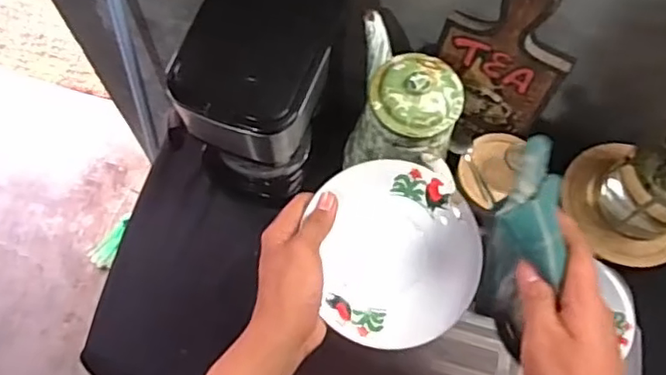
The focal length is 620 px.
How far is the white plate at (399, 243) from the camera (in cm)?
50.5
